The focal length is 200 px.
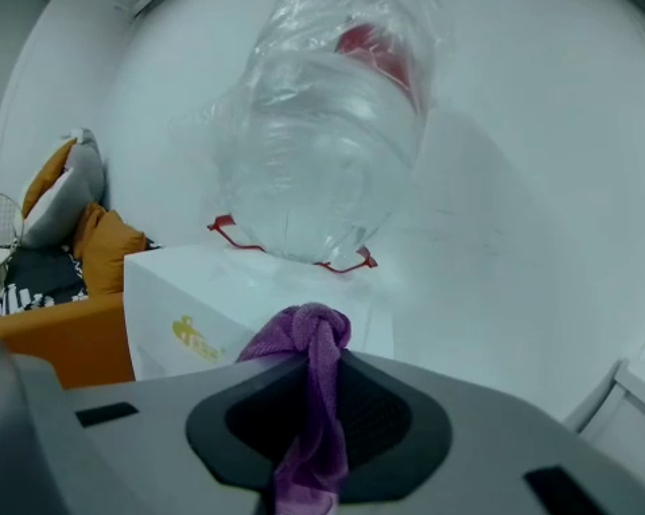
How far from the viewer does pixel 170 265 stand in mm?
185

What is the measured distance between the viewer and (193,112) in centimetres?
63.3

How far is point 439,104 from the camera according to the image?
37.9 cm

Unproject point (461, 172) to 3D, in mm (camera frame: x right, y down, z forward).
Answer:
(313, -192, 385)

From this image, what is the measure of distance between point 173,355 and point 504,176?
0.651 metres

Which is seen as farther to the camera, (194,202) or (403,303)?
(194,202)

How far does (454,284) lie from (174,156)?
3.456 ft

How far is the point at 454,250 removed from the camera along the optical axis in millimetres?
407

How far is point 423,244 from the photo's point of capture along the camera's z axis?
430mm

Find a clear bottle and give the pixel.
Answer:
(329, 114)

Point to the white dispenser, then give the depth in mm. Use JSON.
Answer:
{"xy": [187, 303], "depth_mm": 150}

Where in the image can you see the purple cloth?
[309, 437]

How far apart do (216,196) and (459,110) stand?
735mm

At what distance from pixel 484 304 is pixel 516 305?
0.083 m

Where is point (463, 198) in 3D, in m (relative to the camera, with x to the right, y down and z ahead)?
(0.317, -0.133, 0.390)

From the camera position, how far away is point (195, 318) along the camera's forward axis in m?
0.147

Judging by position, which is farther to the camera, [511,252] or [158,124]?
[158,124]

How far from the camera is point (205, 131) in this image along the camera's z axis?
61.2 cm

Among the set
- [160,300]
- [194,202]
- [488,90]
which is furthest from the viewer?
[194,202]

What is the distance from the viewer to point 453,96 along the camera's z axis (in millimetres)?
364
